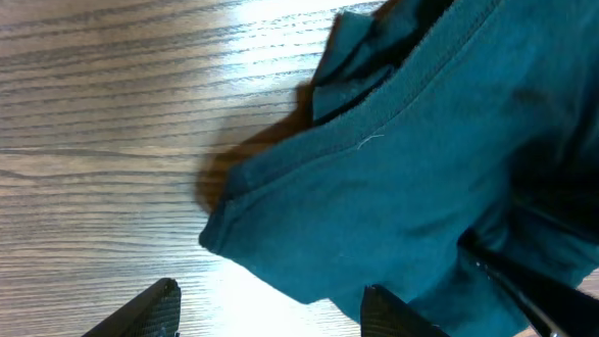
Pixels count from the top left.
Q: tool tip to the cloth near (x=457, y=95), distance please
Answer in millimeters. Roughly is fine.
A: The gap is 132 millimetres.
